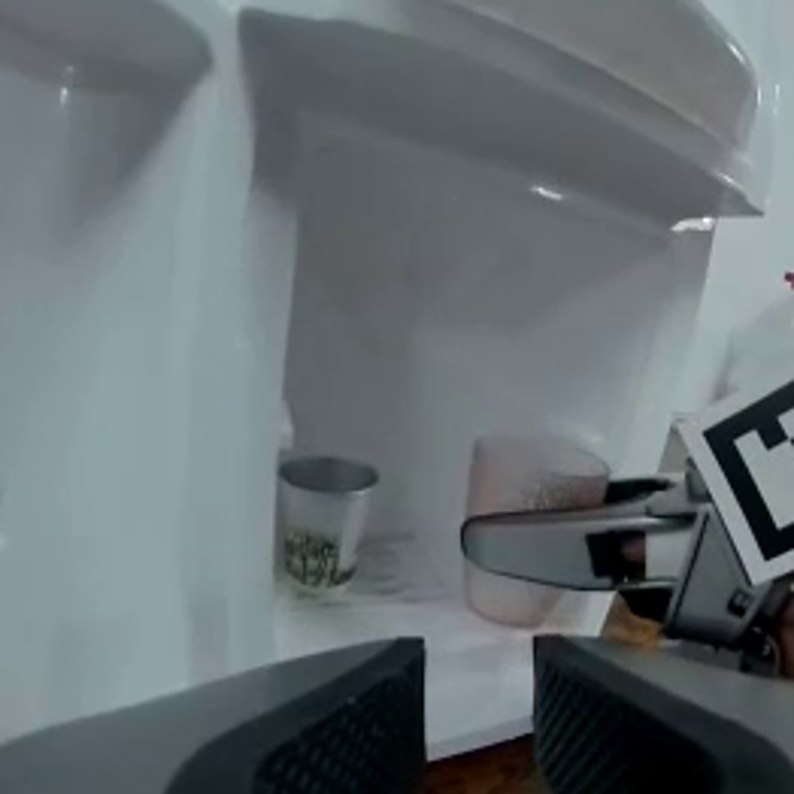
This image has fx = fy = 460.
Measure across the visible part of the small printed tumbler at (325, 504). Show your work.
Real size ≈ 10.0 cm
Opposite edges: (320, 590), (328, 456)
Apparent size = √((328 - 320)² + (590 - 456)²) = 134 px
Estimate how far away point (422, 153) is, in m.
0.19
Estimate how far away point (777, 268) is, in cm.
85.4
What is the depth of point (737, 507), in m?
0.13
